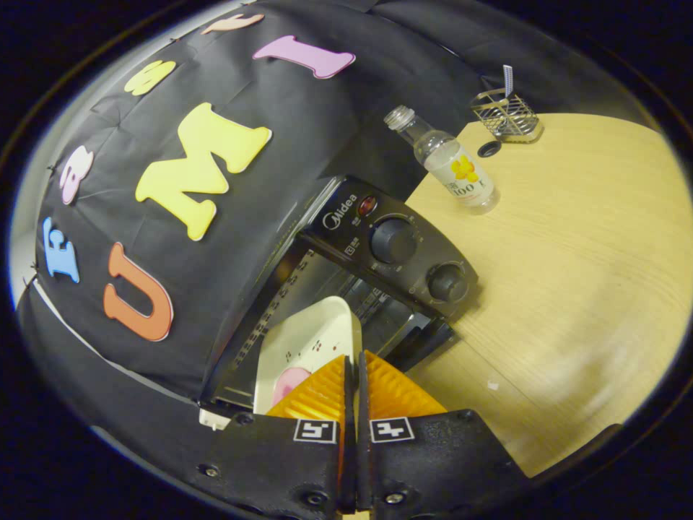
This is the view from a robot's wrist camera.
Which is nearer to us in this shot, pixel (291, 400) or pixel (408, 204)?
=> Pixel (291, 400)
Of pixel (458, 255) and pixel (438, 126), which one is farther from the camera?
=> Pixel (438, 126)
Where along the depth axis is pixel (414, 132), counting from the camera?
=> 234 mm
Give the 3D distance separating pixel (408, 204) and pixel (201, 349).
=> 784 mm
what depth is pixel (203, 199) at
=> 501 mm
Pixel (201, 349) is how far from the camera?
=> 604 mm
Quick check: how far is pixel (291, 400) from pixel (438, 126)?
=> 746 mm
